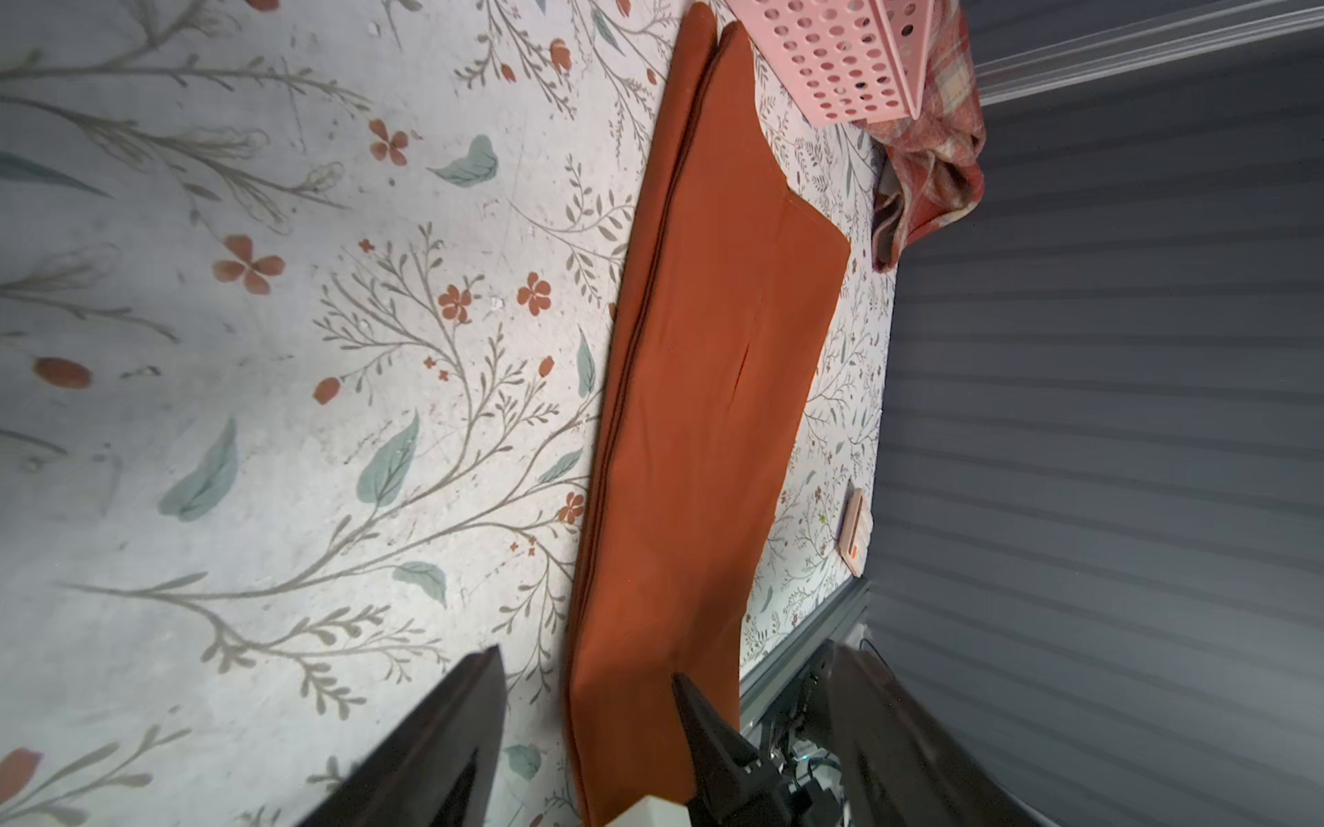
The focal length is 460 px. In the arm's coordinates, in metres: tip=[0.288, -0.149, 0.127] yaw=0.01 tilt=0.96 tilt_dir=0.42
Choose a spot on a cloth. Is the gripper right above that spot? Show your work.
Cloth: at (733, 273)
Where the gripper would land: (405, 539)
Gap right in the picture: about 0.214 m
Gap up in the picture: about 0.108 m
Picture right, in the arm's axes = (cos(yaw), sin(yaw)) = (cos(0.01), sin(0.01)) = (1.000, 0.010)
Picture up, in the arm's axes = (-sin(yaw), cos(yaw)) = (-0.010, 1.000)
Move = gap right * picture right + gap up * picture up = 0.214 * (1.000, 0.010) + 0.108 * (-0.010, 1.000) = (0.213, 0.110) m
Target = tip + move = (0.288, -0.149) + (0.213, 0.110) = (0.501, -0.039) m
Distance to move = sqrt(0.213^2 + 0.110^2) = 0.240 m
Lined up (within 0.02 m)? 0.240 >= 0.02, so no
